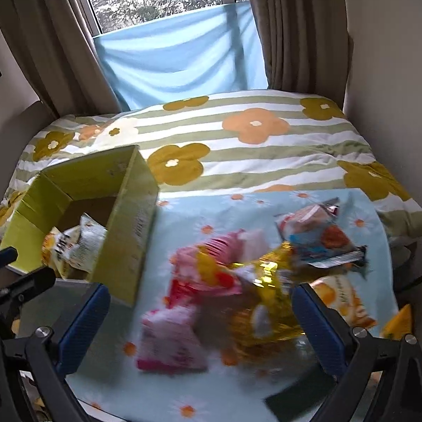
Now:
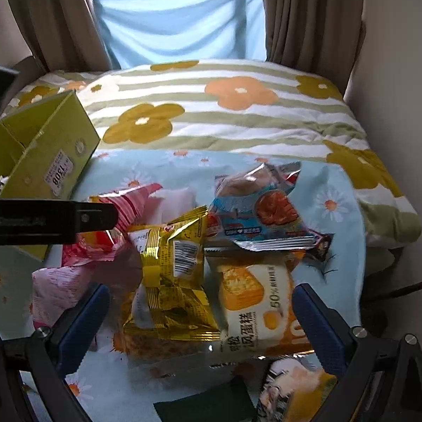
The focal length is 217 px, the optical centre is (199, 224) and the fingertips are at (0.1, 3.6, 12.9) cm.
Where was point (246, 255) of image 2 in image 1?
[317, 271]
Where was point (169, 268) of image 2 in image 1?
[279, 290]
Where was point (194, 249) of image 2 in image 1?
[289, 274]
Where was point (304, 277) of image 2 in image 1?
[352, 280]
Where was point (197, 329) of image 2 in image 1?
[301, 327]
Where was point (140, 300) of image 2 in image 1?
[262, 317]
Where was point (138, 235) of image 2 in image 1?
[243, 271]
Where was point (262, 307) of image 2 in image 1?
[336, 303]
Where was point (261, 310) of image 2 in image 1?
[336, 305]
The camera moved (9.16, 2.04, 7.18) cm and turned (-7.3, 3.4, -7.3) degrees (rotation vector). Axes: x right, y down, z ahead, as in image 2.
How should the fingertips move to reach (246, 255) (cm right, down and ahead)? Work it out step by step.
In image 1: (317, 271)
Lens distortion: too large to triangulate
Estimated depth ≈ 20.2 cm
Right of the camera ≈ 4.5 cm
Down from the camera ≈ 3.0 cm
Offset = (right, down, depth) - fingertips = (4.5, 3.0, 20.2) - (0.1, 3.6, 12.9) = (4.4, -0.6, 7.3) cm
Between the fingers? no
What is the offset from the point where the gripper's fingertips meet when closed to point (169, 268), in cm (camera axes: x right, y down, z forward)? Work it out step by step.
In image 1: (279, 290)
Lens distortion: too large to triangulate
Estimated depth ≈ 16.3 cm
Right of the camera = (x - centre x) × depth / focal length = (169 - 199) × 16.3 / 217 = -2.3 cm
Down from the camera = (y - centre y) × depth / focal length = (268 - 224) × 16.3 / 217 = 3.3 cm
Offset = (right, down, depth) - fingertips = (-2.3, 3.3, 16.3) - (0.1, 3.6, 12.9) = (-2.4, -0.3, 3.4) cm
Between the fingers? no
